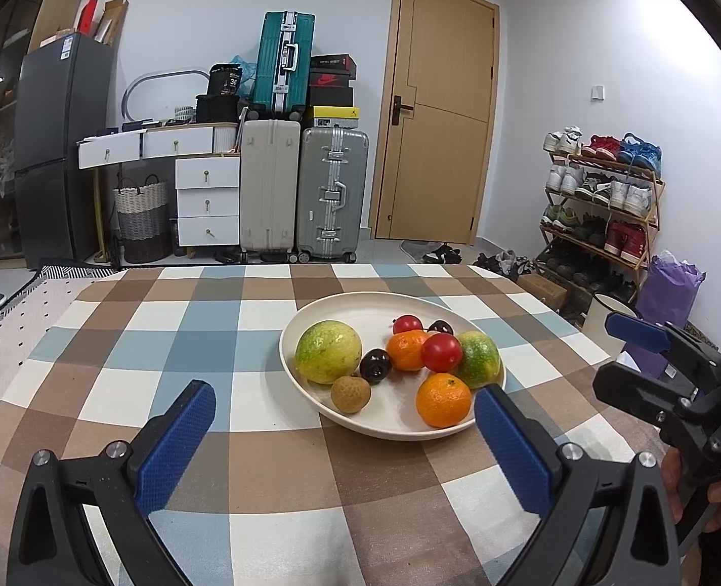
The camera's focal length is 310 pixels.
<question>Point to the small brown fruit, then give the depth in feet. (Use "can't see it" if it's out of view.)</question>
<answer><350, 393>, 0.8 ft</answer>
<question>closer to camera: point <481, 151> or point <585, 461>?</question>
<answer>Point <585, 461>.</answer>
<question>Is the distance from the camera to point <107, 208> smaller than the distance from the camera to the red tomato at pixel <441, 351>? (Use "can't see it" if it's out of view.)</question>
<answer>No.</answer>
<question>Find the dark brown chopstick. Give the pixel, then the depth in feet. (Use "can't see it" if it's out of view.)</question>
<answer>can't see it</answer>
<question>How far away from the viewer does the dark cherry at pixel <376, 364> sit? (Use "can't see it" if it's out of view.)</question>
<answer>0.9 ft.</answer>
<question>From where this photo was taken, how far away is the shoe rack? (Use "can't see it" if it's out of view.)</question>
<answer>4.1 ft.</answer>
